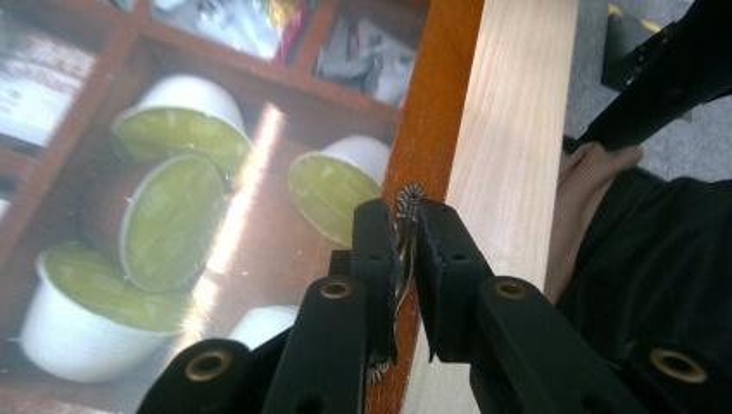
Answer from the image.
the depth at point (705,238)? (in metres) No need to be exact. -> 0.25 metres
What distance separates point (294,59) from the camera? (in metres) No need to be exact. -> 0.16 metres
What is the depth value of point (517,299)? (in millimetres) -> 69 millimetres
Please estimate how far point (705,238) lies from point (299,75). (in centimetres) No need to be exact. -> 29 centimetres
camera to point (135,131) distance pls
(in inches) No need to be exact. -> 5 inches
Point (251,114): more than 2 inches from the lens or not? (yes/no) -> Yes
